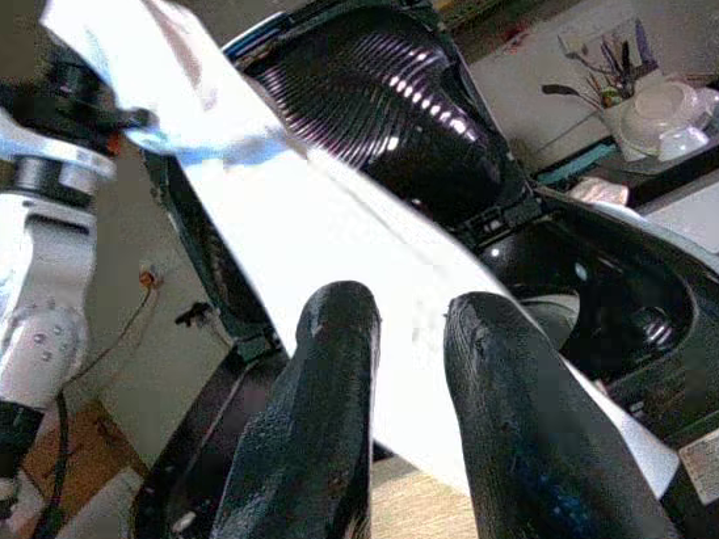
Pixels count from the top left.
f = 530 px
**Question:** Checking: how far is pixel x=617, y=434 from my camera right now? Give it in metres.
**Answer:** 0.065 metres

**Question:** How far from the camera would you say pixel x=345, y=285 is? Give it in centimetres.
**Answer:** 9.5 centimetres

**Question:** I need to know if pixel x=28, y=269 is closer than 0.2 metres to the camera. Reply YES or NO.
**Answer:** NO

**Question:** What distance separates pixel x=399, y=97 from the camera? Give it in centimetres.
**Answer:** 68.0 centimetres

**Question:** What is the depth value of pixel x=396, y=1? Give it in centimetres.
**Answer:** 65.7 centimetres

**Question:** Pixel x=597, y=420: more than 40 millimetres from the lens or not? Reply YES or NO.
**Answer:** YES

